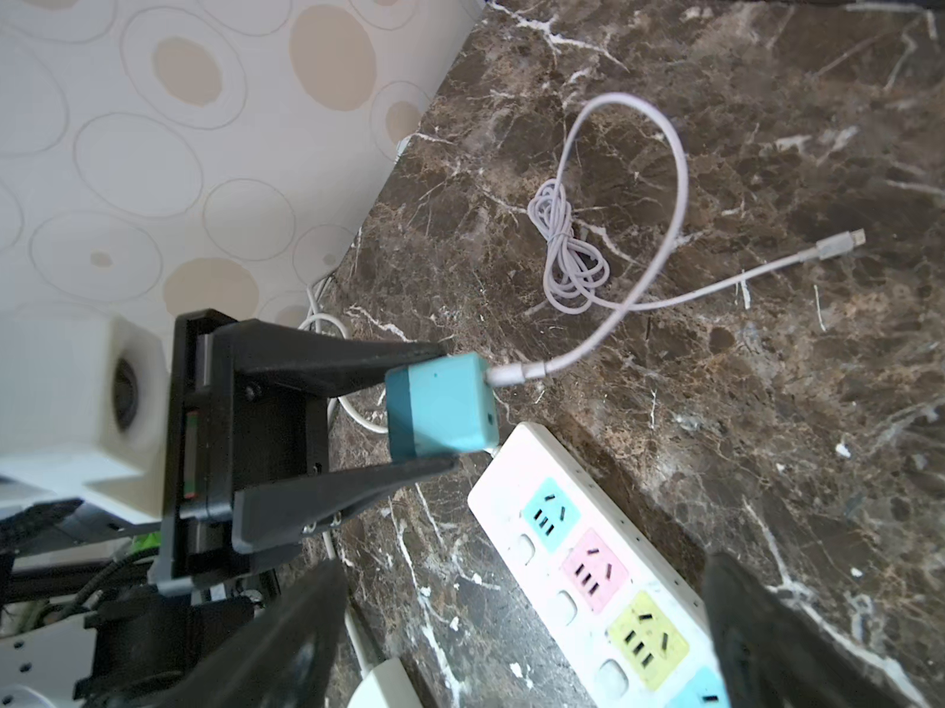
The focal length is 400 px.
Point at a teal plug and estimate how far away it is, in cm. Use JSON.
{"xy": [440, 394], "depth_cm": 17.0}
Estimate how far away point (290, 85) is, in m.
0.49
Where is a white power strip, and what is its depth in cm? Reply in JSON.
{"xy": [621, 613], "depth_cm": 22.9}
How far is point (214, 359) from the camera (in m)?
0.16
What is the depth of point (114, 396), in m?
0.10
